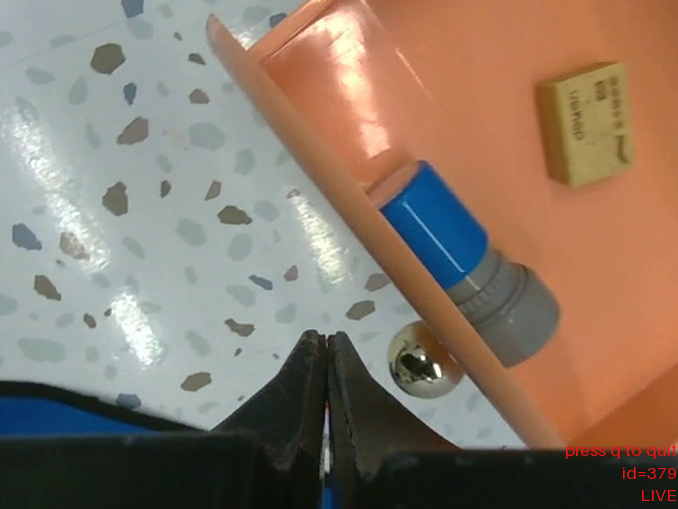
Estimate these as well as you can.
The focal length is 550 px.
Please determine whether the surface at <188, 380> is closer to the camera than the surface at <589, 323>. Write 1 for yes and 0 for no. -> 0
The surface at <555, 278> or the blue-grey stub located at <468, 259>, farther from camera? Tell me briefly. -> That's the surface at <555, 278>.
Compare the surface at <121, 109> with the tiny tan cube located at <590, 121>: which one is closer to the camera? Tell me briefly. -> Going with the tiny tan cube located at <590, 121>.
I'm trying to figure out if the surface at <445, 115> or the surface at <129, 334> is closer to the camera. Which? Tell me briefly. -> The nearer one is the surface at <445, 115>.
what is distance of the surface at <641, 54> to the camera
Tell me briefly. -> Close to 6.9 in.
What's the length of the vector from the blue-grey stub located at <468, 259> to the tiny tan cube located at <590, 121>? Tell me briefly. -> I'd say 2.2 in.
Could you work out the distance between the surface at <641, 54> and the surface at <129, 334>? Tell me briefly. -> Looks like 12.0 in.
